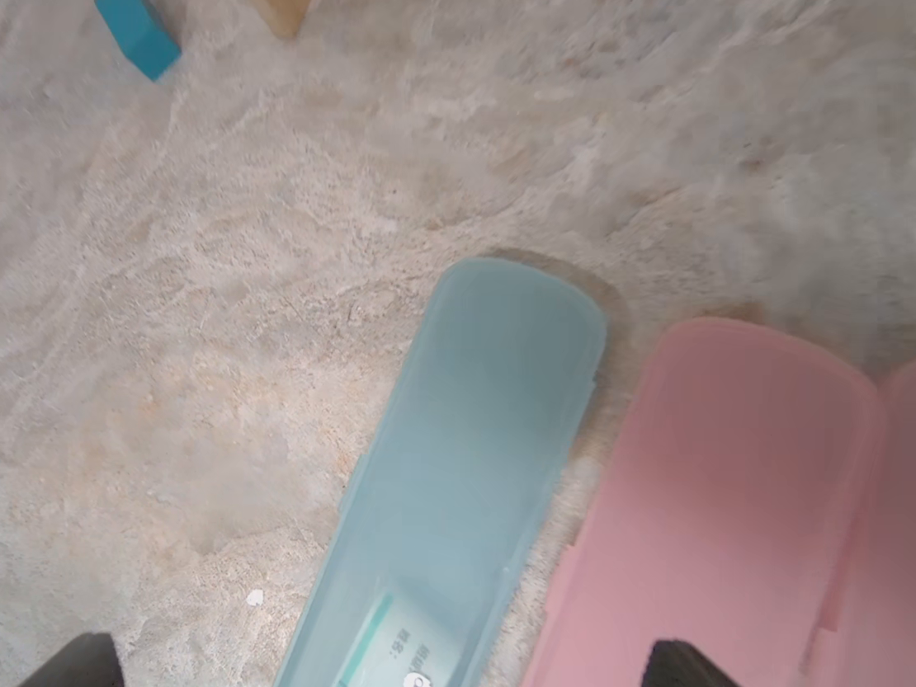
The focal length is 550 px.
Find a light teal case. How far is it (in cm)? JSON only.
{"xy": [460, 468], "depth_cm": 24.6}
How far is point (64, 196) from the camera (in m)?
0.35
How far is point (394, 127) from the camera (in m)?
0.28
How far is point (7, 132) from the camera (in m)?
0.38
